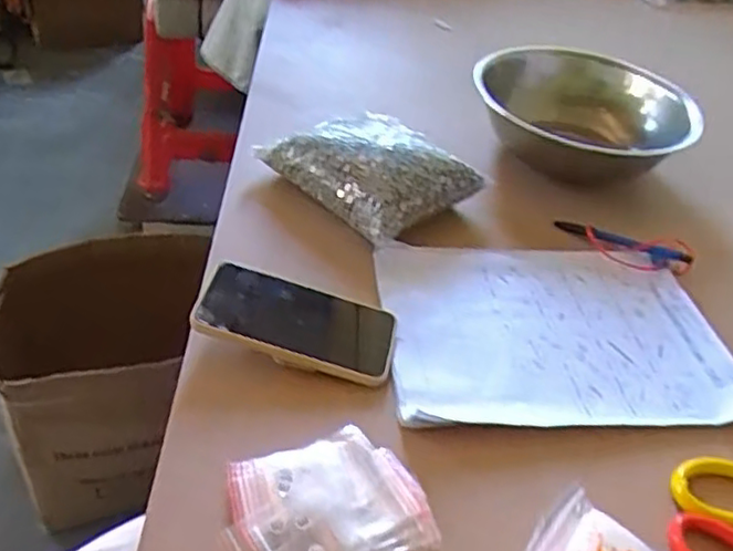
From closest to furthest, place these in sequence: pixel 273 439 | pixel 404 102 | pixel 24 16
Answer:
pixel 273 439 → pixel 404 102 → pixel 24 16

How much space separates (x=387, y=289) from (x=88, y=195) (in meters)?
1.780

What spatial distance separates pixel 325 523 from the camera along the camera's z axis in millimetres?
451

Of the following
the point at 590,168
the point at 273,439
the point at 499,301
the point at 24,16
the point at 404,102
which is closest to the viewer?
the point at 273,439

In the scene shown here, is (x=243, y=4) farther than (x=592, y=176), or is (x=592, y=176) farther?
(x=243, y=4)

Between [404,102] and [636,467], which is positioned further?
[404,102]

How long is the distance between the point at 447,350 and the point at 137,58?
202.1cm

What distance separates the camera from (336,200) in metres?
0.687

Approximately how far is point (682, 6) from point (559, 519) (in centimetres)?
134.9

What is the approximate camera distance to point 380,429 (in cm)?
51.8

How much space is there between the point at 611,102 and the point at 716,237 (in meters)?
0.208

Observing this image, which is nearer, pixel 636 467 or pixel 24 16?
pixel 636 467

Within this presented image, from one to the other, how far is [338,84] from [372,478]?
630 millimetres

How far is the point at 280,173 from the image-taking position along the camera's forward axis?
73.4cm

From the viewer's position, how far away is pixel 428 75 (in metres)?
1.029

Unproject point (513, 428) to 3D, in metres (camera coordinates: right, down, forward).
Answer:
(0.110, 0.114, 0.520)

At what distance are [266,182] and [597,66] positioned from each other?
1.547 ft

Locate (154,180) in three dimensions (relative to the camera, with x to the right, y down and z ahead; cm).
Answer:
(-54.1, -24.1, 177.9)

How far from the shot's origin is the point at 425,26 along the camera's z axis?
44.55 inches

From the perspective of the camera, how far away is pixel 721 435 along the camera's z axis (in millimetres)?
536

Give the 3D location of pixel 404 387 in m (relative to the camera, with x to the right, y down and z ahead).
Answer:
(0.029, 0.087, 0.541)

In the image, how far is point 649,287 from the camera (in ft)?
2.185

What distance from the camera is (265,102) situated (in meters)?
0.922
